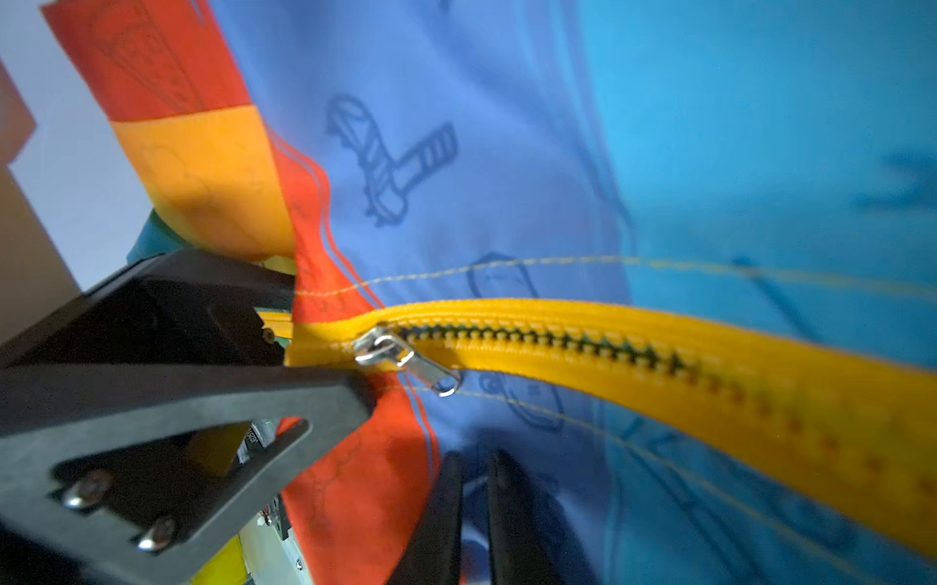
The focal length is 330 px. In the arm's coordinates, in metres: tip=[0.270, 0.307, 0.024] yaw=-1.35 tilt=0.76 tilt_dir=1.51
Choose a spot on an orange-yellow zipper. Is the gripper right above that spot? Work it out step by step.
Orange-yellow zipper: pixel (609, 349)
Spot straight below the gripper: (469, 467)
Error right in the image ≈ 0.034 m
Error up in the image ≈ 0.045 m
Image right, in the arm's axes = (cos(yaw), sin(yaw)) = (cos(-1.35), sin(-1.35)) = (0.219, -0.976)
Image up, in the arm's axes = (-sin(yaw), cos(yaw)) = (0.976, 0.219)
Move = error right × image right + error up × image up = 0.034 × (0.219, -0.976) + 0.045 × (0.976, 0.219) = (0.051, -0.023) m
Target = tip + move = (0.270, 0.307) + (0.051, -0.023) = (0.321, 0.284) m
Length of the move = √(0.051² + (-0.023)²) = 0.056 m
Lined up (within 0.02 m)? 0.056 ≥ 0.02, so no
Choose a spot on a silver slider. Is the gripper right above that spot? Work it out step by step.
Silver slider: pixel (385, 349)
Spot straight below the gripper: (469, 467)
Error right in the image ≈ -0.019 m
Error up in the image ≈ 0.034 m
Image right, in the arm's axes = (cos(yaw), sin(yaw)) = (cos(-1.35), sin(-1.35)) = (0.219, -0.976)
Image up, in the arm's axes = (-sin(yaw), cos(yaw)) = (0.976, 0.219)
Move = error right × image right + error up × image up = -0.019 × (0.219, -0.976) + 0.034 × (0.976, 0.219) = (0.029, 0.026) m
Target = tip + move = (0.270, 0.307) + (0.029, 0.026) = (0.299, 0.333) m
Length of the move = √(0.029² + 0.026²) = 0.039 m
Lined up (within 0.02 m)? 0.039 ≥ 0.02, so no
